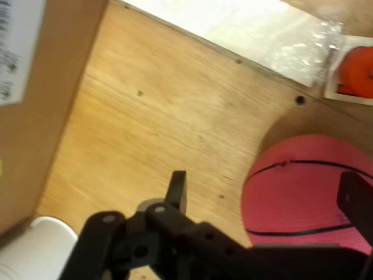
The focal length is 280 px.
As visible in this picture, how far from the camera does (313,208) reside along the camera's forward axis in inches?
7.44

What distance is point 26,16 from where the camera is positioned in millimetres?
225

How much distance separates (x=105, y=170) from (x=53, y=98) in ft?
0.340

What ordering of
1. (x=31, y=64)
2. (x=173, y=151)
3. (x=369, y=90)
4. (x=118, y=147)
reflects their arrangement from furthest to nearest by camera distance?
(x=118, y=147) → (x=173, y=151) → (x=31, y=64) → (x=369, y=90)

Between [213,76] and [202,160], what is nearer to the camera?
[213,76]

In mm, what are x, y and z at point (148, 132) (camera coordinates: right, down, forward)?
(-42, -8, 328)

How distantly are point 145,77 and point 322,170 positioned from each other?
203 mm

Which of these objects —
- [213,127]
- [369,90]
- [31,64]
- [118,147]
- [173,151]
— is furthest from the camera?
[118,147]

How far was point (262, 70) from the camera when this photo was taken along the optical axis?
268 mm

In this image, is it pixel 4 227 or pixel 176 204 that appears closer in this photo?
pixel 176 204

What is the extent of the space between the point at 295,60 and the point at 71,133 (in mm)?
273

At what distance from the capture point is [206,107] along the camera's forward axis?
0.974 ft

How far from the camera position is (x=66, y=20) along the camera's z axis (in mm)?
264

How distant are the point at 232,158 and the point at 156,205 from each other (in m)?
0.195

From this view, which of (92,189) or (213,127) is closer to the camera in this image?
(213,127)

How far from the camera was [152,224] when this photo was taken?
0.109 metres

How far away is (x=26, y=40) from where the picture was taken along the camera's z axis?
0.779 ft

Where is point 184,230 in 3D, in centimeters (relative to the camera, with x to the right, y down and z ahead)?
(0.0, 3.0, 9.4)

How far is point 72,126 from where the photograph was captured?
14.22 inches

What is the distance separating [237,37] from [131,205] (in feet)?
0.767

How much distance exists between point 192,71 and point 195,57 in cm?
1.4

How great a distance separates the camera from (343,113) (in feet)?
0.831

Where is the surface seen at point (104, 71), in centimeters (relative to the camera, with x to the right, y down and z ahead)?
(-9.1, -7.7, 32.6)
